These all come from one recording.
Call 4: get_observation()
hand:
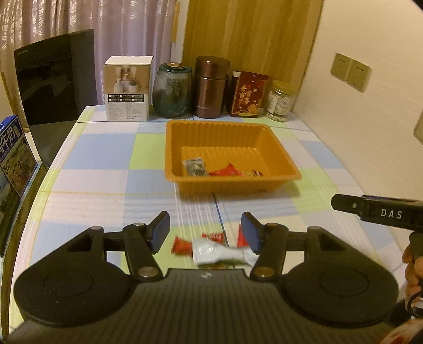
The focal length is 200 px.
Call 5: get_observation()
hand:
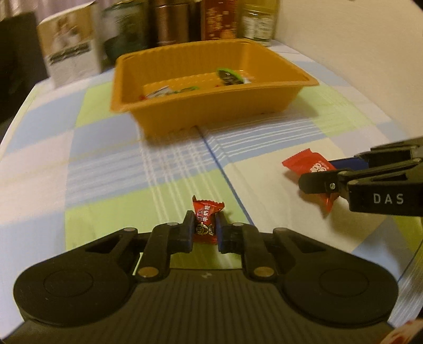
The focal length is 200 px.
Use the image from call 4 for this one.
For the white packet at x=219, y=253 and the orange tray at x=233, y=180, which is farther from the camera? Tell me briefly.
It would be the orange tray.
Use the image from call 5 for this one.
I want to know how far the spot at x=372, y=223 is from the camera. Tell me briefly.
I'd estimate 16.1 cm.
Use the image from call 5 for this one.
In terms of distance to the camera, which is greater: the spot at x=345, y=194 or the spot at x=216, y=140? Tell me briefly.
The spot at x=216, y=140 is further away.
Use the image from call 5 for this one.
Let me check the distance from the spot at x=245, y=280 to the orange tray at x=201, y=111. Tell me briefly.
Close to 20.0 cm.
